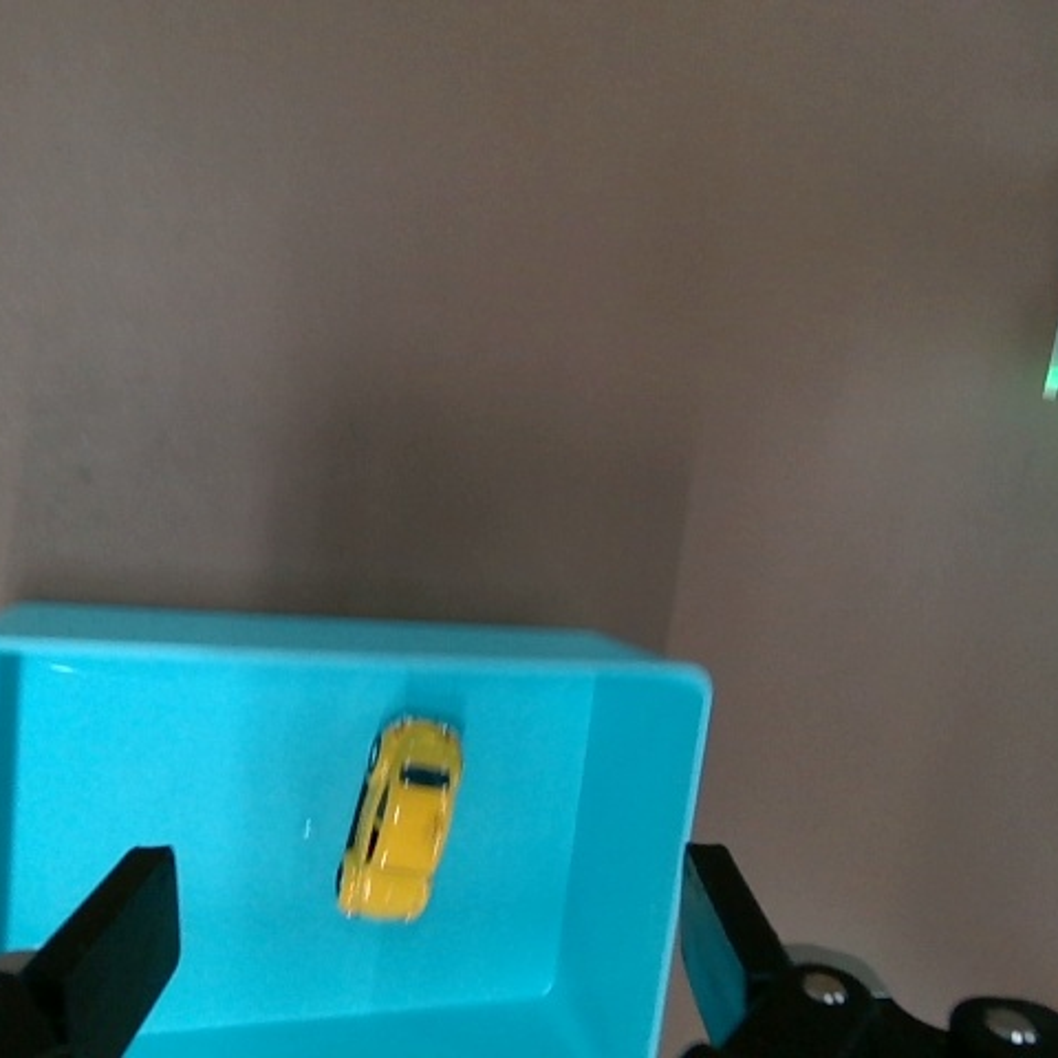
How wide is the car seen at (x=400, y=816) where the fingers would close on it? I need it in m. 0.050 metres
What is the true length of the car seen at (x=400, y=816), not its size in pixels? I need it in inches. 4.0 inches
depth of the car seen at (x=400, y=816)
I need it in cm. 40.8 centimetres
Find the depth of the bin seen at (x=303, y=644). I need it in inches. 13.5 inches
